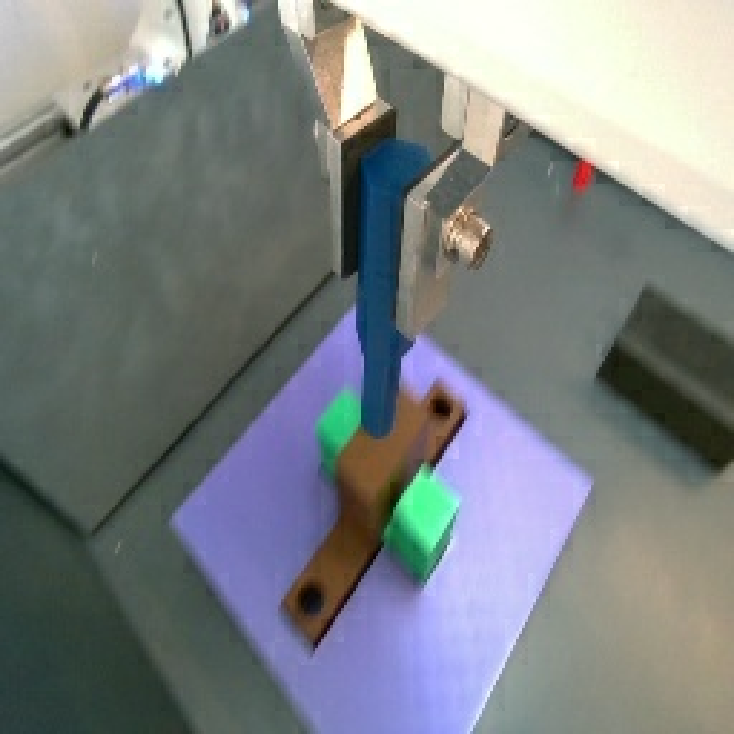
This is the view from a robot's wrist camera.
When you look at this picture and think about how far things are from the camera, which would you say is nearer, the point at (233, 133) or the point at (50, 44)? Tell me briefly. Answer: Closer: the point at (233, 133)
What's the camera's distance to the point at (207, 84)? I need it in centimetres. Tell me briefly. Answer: The point at (207, 84) sits about 42.5 centimeters away.
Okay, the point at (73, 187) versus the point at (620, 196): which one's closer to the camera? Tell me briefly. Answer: The closer one is the point at (73, 187).
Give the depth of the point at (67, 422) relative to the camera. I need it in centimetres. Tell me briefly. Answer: It's roughly 37.2 centimeters from the lens.
